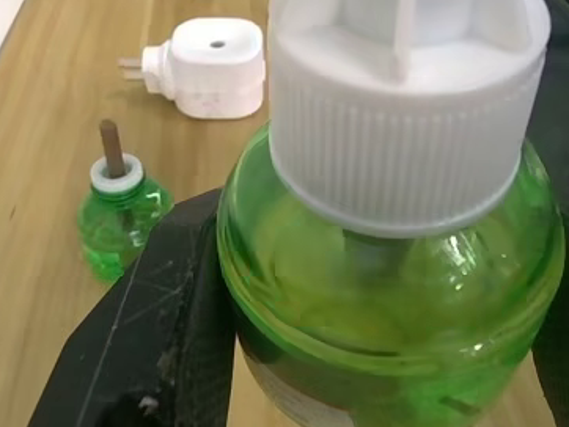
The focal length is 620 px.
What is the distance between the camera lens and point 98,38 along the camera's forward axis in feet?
1.381

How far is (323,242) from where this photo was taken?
64 mm

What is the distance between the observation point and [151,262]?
7.2 centimetres

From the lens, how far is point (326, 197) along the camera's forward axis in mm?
61

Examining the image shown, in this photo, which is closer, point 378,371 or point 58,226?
point 378,371

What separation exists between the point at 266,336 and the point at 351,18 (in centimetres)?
3.6

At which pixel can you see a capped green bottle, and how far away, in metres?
[389,245], 0.063 metres

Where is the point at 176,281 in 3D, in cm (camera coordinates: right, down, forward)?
(-1.1, 0.7, 6.8)

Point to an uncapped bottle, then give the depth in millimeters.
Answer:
(120, 220), 256 millimeters

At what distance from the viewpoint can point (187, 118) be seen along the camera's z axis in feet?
1.173

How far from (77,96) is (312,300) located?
1.118ft

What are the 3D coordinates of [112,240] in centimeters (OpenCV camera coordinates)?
(-7.0, 1.1, 25.9)

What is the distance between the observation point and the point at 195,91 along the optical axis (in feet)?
1.124

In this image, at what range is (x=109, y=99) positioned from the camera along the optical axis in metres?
0.370

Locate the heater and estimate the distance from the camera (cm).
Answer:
[211,65], 33.2 cm

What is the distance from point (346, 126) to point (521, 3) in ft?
0.064

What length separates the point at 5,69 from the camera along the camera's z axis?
1.294ft

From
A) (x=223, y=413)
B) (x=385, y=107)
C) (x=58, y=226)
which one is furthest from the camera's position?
(x=58, y=226)

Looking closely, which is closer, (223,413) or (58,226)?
(223,413)

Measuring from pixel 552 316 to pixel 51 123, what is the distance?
1.088ft
